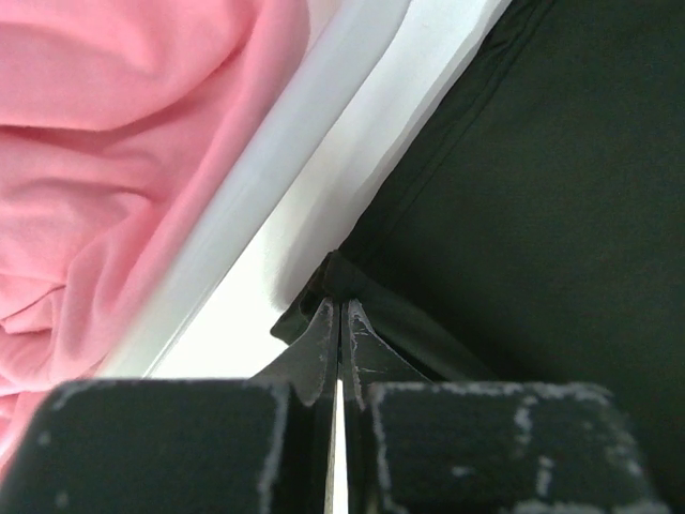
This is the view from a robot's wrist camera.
range delta the spot at pixel (377, 197) minus the spot at pixel (309, 389): 120 mm.
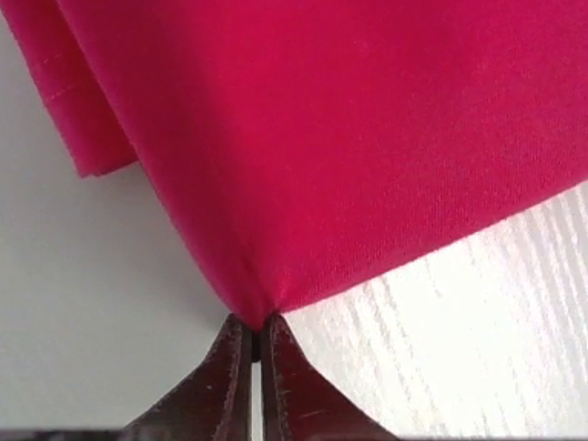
range delta the spot at pixel (168, 106) minus the spot at pixel (292, 374): 37 mm.
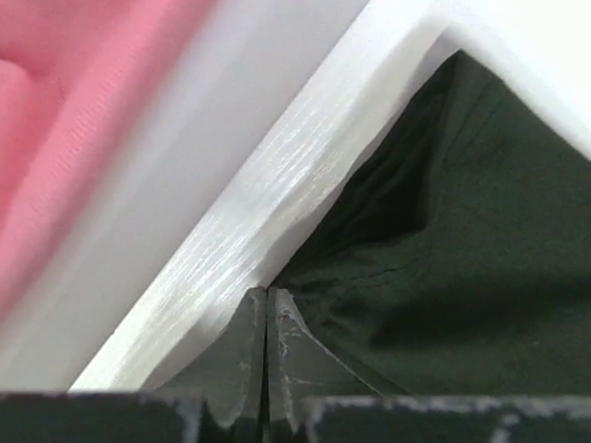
range delta the spot at pixel (493, 130) minus the spot at pixel (533, 413): 131 mm.
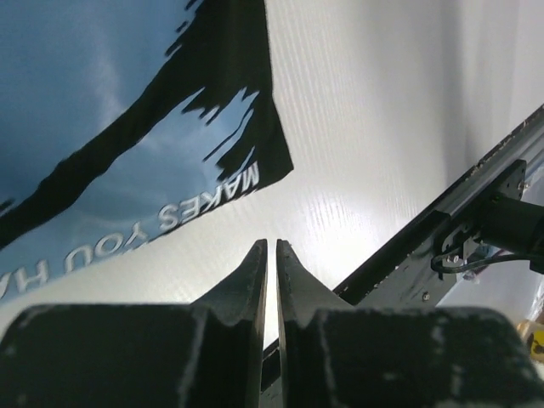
range delta the spot at pixel (327, 186) minus the spot at pixel (70, 48): 138 mm.
